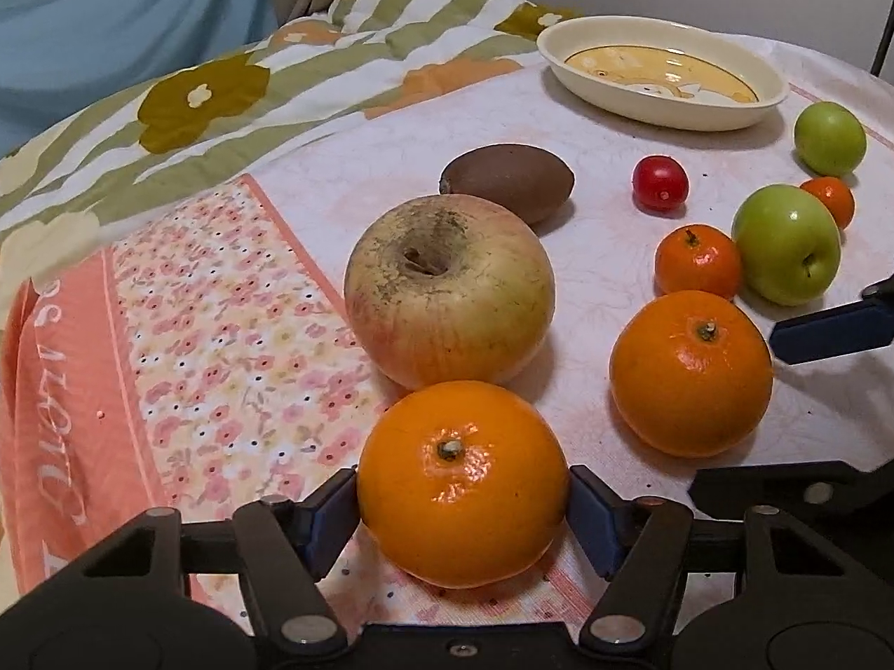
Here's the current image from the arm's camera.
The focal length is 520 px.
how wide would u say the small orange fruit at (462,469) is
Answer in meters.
0.057 m

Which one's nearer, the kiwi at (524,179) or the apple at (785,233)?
the apple

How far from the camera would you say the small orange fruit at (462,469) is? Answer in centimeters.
12.9 cm

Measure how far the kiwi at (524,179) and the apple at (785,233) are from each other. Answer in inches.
4.8 in

